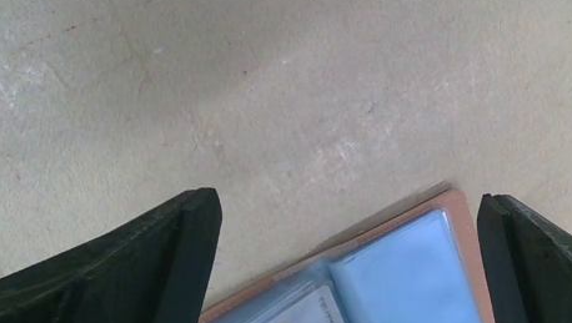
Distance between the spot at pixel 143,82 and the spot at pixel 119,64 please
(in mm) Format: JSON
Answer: {"value_mm": 11}
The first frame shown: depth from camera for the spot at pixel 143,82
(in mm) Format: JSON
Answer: {"value_mm": 216}
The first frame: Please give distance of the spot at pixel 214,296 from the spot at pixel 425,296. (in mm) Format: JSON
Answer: {"value_mm": 100}
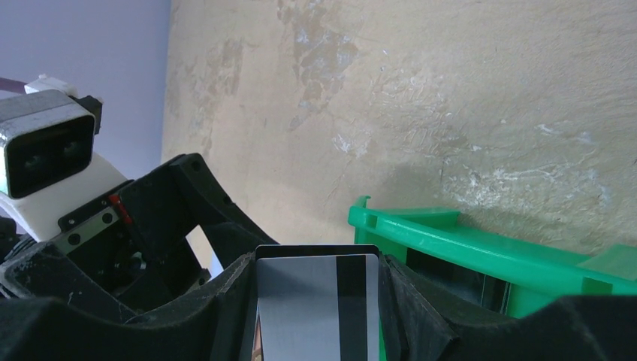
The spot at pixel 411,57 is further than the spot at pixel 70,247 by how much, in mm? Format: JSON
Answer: {"value_mm": 72}
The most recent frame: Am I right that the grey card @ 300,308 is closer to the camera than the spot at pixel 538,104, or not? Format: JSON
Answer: {"value": true}
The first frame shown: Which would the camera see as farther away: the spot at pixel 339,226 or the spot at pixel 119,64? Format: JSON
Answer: {"value": "spot at pixel 339,226"}
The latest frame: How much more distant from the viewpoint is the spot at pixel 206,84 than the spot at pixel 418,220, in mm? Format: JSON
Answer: {"value_mm": 373}
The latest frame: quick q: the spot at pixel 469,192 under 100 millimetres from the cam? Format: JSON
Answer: {"value": false}
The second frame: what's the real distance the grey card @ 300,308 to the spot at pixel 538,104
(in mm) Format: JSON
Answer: {"value_mm": 163}
